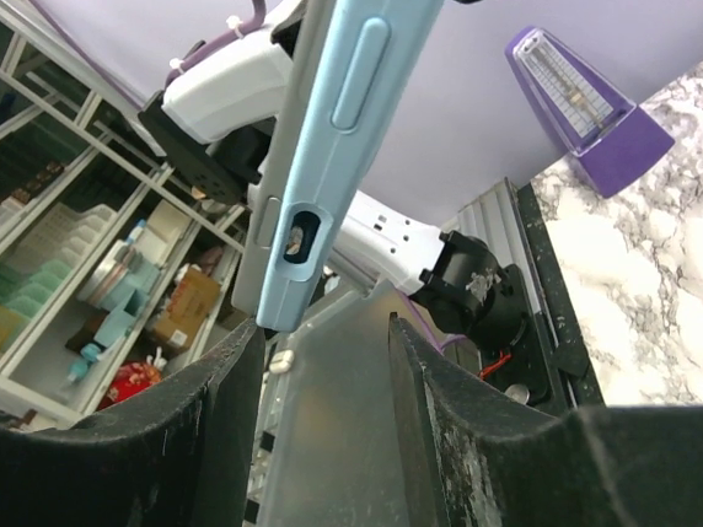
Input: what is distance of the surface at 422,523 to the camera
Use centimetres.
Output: 9 centimetres
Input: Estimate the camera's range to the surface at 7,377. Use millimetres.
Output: 1679 millimetres
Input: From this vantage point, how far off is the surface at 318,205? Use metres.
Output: 0.09 metres
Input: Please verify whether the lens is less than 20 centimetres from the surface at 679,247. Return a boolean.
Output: false
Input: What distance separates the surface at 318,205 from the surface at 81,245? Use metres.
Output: 2.50 metres
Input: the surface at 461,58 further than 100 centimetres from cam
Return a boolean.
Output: false
